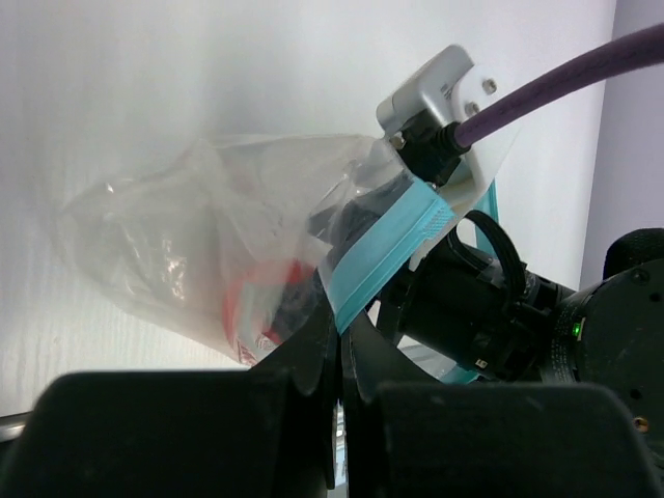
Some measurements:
point (17,182) vs point (93,325) closest: point (17,182)
depth to point (49,159): 23.6 cm
point (197,342) depth value: 30.7 cm
point (146,230) distance from lens: 27.6 cm
closer one (point (27,323), point (253,48)): point (27,323)
dist point (146,230) to point (197,342): 9.2 cm
